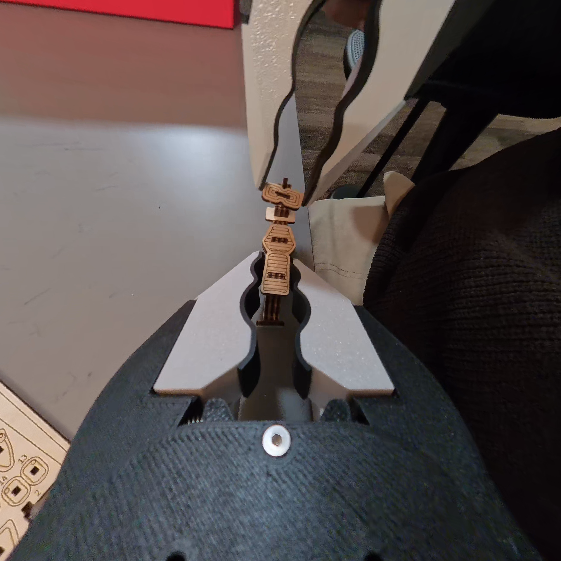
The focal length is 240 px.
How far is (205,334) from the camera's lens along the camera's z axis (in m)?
0.08

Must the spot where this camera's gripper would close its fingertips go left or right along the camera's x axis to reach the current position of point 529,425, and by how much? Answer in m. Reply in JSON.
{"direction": "right", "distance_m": 0.132}

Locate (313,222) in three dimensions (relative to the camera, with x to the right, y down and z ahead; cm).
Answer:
(4.0, -7.0, 28.6)

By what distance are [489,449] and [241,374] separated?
171 millimetres

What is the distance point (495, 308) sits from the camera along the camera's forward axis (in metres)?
0.13

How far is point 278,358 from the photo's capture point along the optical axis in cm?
15.0

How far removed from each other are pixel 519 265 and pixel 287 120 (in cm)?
20.7

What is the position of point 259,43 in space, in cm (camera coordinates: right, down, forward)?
(-0.8, -9.2, 9.1)

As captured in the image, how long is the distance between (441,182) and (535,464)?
9.68 inches

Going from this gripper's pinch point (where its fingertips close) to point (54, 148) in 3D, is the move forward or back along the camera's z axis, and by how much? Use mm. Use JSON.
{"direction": "forward", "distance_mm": 25}

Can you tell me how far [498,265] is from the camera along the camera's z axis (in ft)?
0.45

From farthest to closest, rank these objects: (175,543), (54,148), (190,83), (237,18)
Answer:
(237,18), (190,83), (54,148), (175,543)

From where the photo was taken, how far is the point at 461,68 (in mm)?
212

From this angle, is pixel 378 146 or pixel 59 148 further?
pixel 378 146

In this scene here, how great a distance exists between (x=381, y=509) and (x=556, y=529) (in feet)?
0.62

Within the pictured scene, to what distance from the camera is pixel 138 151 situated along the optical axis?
0.612 feet

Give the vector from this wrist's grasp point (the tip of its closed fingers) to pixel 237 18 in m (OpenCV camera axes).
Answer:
(-0.046, -0.269, 0.102)

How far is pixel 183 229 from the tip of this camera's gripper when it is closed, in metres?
0.08

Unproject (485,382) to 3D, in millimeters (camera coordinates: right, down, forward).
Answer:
(118, 59, 135)

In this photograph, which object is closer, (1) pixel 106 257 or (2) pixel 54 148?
(1) pixel 106 257

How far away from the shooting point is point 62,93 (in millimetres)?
195

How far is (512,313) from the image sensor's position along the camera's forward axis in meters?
0.12

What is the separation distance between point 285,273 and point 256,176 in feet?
0.18

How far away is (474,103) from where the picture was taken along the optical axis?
22.6cm

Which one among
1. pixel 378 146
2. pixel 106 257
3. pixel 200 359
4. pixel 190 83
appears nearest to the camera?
pixel 200 359

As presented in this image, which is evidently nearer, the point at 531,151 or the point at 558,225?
the point at 558,225

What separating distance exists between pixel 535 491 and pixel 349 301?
0.529 feet
